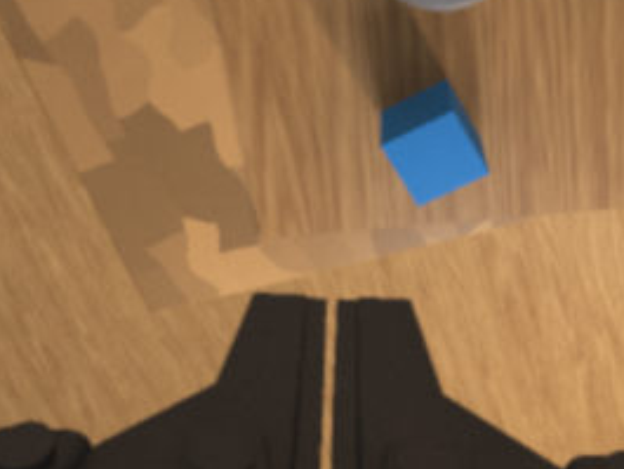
Compare the depth of the block at 432,142 and point 573,243. Which is farther? Answer in JSON.
Answer: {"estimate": "point 573,243"}
Which of these is closer to the viewer: point 505,241 or point 210,53? Answer in JSON.
Answer: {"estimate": "point 210,53"}
checking depth order, point 432,218 or point 540,335 nearer the camera? Answer in JSON.
Answer: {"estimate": "point 432,218"}
What is the distance between the camera and point 109,258, in cm? Answer in JSON.
Answer: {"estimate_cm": 138.8}
Depth estimate for point 587,159, please. Answer in cm. Answer in JSON.
Answer: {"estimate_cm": 51.6}
Estimate the real-world distance between point 573,243 and the block at 432,142. Answer in cm. Answer in JSON.
Answer: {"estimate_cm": 91.2}
